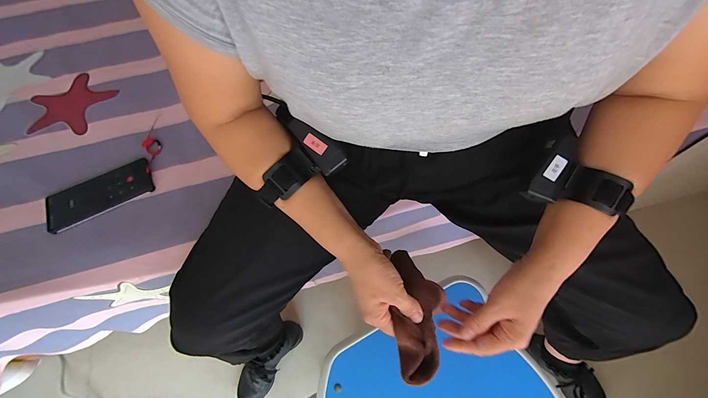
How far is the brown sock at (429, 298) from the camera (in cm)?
36.0
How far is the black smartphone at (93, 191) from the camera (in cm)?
52.1
